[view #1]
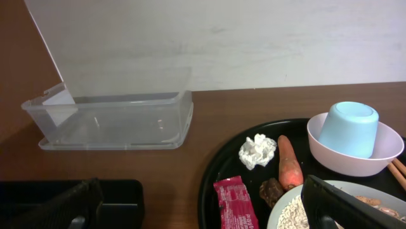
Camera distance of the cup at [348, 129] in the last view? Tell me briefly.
It's roughly 28.3 cm from the lens.

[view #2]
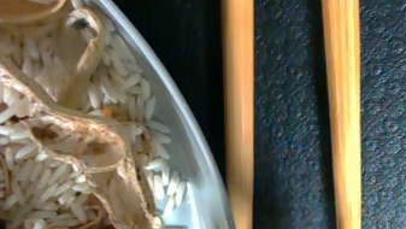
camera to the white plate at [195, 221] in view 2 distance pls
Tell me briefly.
I'd say 10.1 cm.

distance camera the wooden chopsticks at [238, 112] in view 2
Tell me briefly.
Maybe 9.4 cm.

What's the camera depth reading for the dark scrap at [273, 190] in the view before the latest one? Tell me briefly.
I'd estimate 27.2 cm.

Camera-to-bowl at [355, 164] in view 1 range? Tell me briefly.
Estimated at 27.9 cm.

